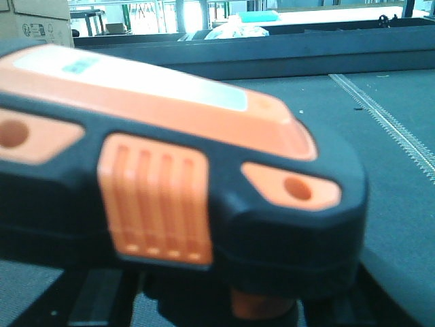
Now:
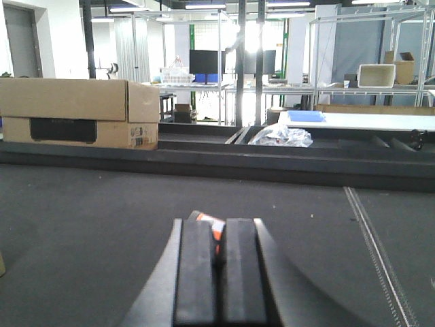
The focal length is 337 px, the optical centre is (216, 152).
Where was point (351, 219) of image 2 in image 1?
[355, 109]
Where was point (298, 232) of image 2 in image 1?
hidden
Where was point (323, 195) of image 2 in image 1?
[307, 86]
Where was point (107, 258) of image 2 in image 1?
out of view
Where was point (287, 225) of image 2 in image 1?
hidden
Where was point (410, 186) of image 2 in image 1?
[412, 63]
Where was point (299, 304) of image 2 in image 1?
on the gripper
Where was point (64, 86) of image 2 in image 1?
out of view
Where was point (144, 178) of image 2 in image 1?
hidden
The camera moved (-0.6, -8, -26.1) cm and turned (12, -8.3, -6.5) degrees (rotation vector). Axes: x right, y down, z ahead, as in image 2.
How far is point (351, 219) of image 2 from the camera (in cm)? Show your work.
Same point in image 1: (355, 109)
Lens distortion: small
With the camera's turn undone = (355, 109) rotated by (-12, 8.3, 6.5) degrees = (417, 199)
Parallax in x = 417 − 351 = 66 px
Pixels from centre = 417 − 216 = 201 px
Depth = (focal length × move right − pixels from centre × move ahead) ÷ parallax = (337 × (-0.6) − 201 × (-26.1)) ÷ 66 = (-202.2 − (-5246.1)) ÷ 66 = 5043.9 ÷ 66 = 76.4 cm
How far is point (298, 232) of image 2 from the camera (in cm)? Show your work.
Same point in image 1: hidden, so can't triangulate
Depth ≈ 70.7 cm
